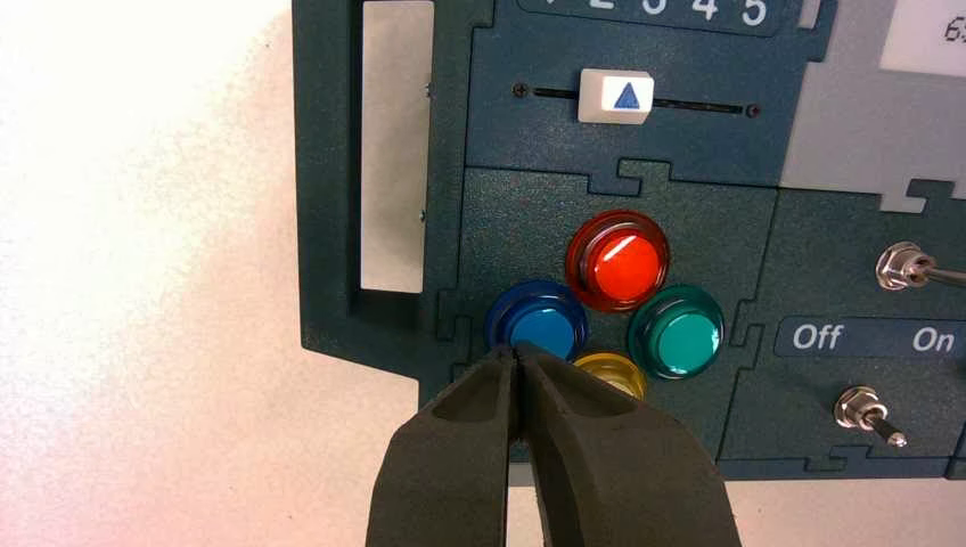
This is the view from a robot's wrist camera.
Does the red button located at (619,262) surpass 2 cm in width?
Yes.
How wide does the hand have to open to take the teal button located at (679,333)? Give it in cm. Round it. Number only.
3
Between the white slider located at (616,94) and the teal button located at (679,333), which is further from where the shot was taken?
teal button
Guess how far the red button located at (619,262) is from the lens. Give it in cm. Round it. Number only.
15
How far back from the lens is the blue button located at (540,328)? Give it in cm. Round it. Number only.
15
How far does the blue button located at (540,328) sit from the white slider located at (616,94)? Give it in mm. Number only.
69
